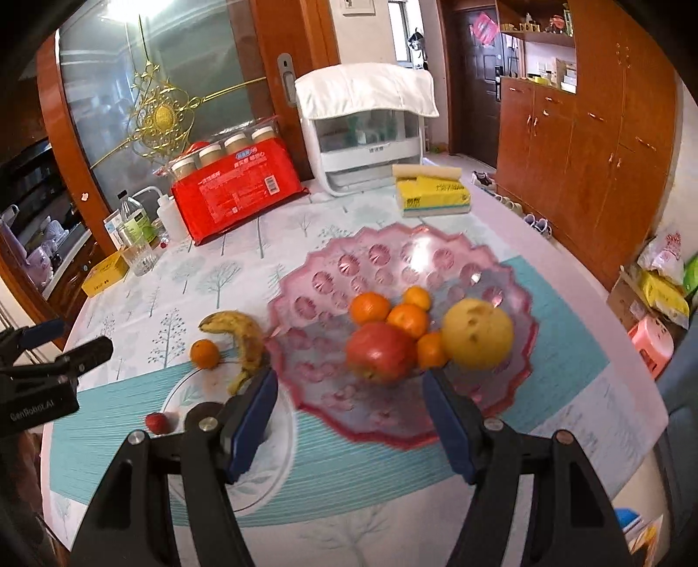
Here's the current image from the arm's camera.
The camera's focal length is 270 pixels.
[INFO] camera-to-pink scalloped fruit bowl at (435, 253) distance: 33.4 centimeters
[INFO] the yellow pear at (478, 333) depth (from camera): 19.7 centimeters
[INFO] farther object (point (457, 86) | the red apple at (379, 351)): point (457, 86)
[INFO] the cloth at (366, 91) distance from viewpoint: 40.3 centimeters
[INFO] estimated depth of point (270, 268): 43.7 centimeters
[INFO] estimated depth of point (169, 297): 43.3 centimeters
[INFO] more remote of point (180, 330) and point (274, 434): point (180, 330)
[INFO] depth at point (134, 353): 34.9 centimeters
